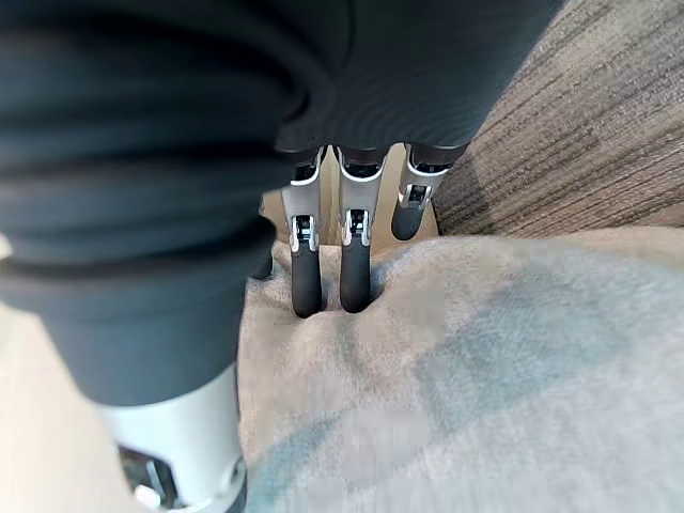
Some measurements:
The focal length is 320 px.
**What's the range from the camera to the surface at (467, 62)? Report lengths in centimetres. Tell me briefly.**
5.8 cm or so.

**Depth to the surface at (615, 422), please. Report lengths in centimetres. Tell me briefly.**
Estimated at 6.6 cm.

**Is the surface at (426, 374) nearer the camera than the surface at (305, 180), or is it the reverse? Tell me briefly.**
the surface at (426, 374)

**Check whether the distance from the camera to the surface at (589, 493) is below 2 cm.**
No.

**How far does the camera sit from the surface at (540, 416)? Report lengths in centimetres. Tell me briefly.**
7.2 cm, roughly.

**How far off is the surface at (187, 468) from whoever took this picture? Report lengths in centimetres. Tell me briefly.**
Approximately 6.0 cm.

**need distance the surface at (426, 374) to the surface at (615, 422)
Report lengths in centimetres. Tell me briefly.**
My estimate is 3.9 cm.

